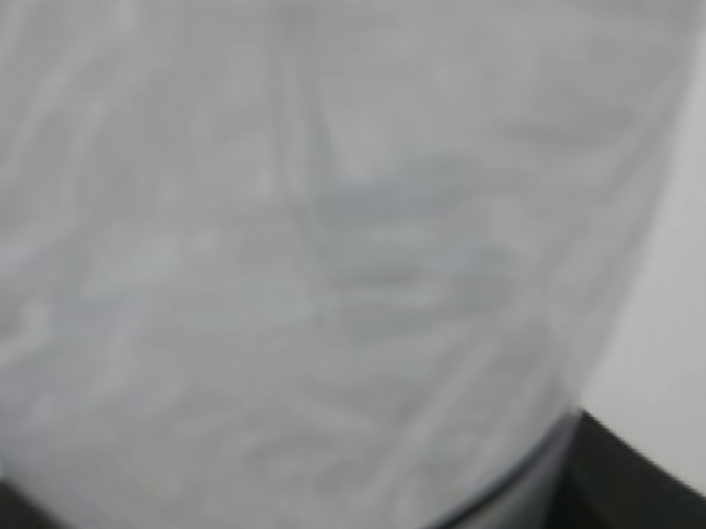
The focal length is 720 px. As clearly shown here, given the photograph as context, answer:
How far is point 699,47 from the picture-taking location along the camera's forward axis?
33.2 cm

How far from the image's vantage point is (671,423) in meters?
0.210

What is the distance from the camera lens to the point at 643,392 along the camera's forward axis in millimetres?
218

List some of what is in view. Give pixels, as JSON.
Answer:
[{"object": "blurred clear bottle", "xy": [288, 232]}]

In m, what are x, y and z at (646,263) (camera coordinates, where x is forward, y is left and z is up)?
(0.252, -0.100, 0.001)

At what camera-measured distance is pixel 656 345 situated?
0.228 metres

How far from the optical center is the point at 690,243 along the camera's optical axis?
25.6 cm

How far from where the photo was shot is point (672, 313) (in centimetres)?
23.6

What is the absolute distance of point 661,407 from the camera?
21.4 cm

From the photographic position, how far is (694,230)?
10.22 inches
